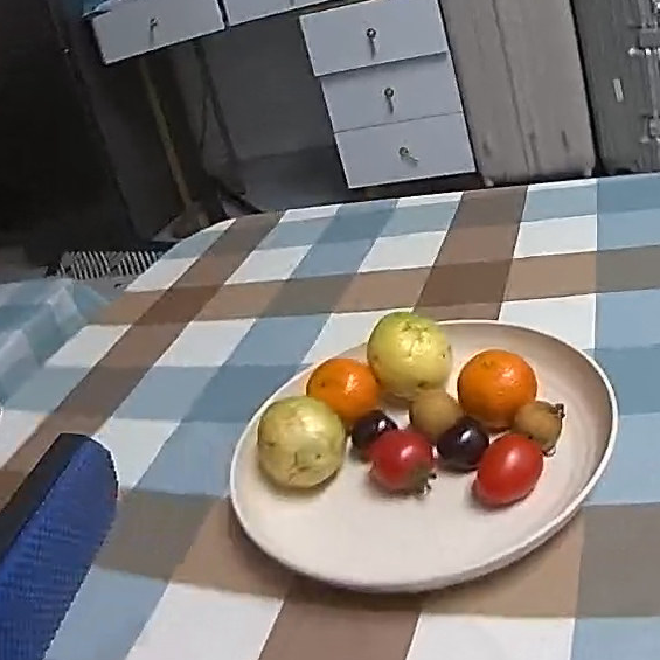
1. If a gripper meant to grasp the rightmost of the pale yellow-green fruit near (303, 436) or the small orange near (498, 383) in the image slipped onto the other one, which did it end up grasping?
the pale yellow-green fruit
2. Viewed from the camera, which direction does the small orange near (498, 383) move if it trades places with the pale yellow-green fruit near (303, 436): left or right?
left
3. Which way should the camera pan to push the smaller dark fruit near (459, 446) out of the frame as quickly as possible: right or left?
left
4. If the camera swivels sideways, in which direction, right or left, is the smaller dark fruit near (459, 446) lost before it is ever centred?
left
